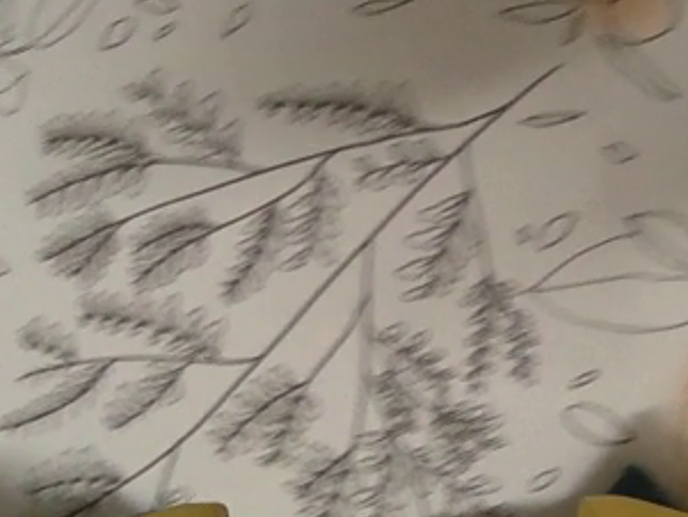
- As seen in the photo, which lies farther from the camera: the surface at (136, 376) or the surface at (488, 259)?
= surface at (136, 376)
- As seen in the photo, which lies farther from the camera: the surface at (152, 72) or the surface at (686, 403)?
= surface at (152, 72)
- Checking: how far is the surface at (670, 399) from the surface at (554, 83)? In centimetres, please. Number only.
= 4.8
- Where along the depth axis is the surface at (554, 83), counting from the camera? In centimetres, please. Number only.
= 12.5
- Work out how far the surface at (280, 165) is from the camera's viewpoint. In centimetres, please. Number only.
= 14.0
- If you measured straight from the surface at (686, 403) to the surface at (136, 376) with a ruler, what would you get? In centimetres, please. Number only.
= 8.7
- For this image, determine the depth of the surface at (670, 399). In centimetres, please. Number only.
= 12.5
